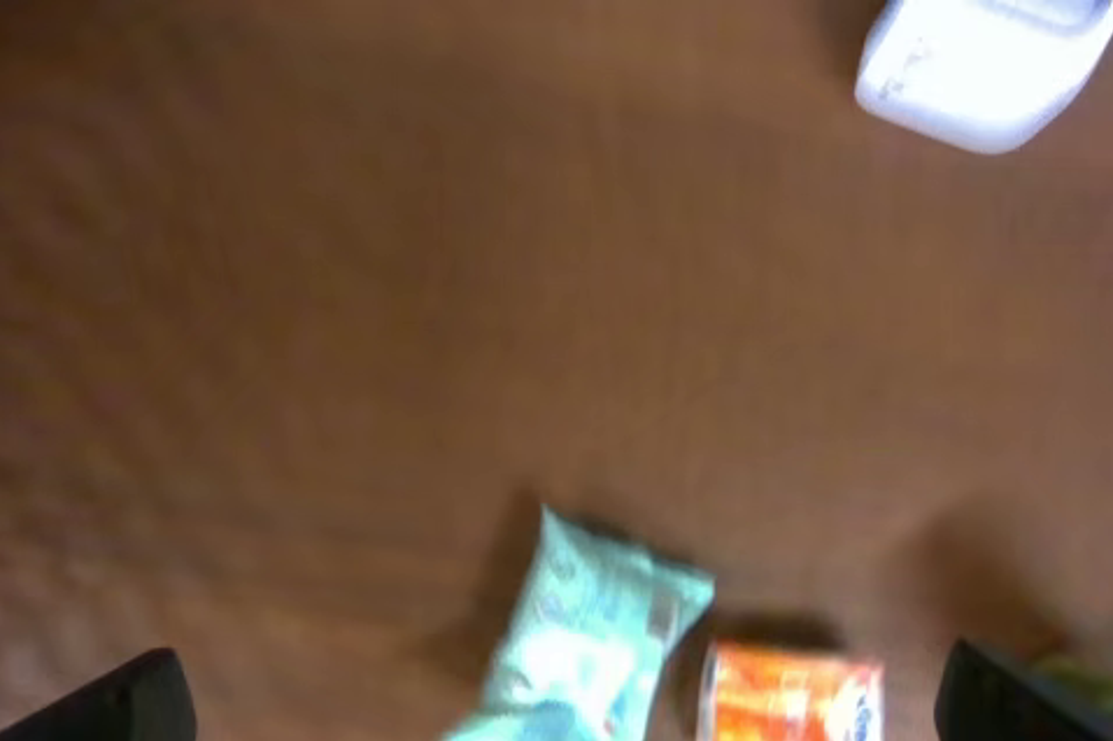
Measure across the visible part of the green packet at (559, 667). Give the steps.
Physical size ≈ 7.0 cm
Opposite edges: (502, 642), (648, 707)
Size in pixels = √((648 - 502)² + (707 - 642)²) = 160 px
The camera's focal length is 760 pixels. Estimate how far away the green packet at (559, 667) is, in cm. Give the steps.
Distance = focal length × physical size / size in pixels = 760 × 7.0 / 160 = 33.2 cm
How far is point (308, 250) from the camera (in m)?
0.367
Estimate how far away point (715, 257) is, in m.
0.377
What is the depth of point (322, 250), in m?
0.367
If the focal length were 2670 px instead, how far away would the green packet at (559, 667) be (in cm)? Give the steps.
Distance = focal length × physical size / size in pixels = 2670 × 7.0 / 160 = 116.8 cm
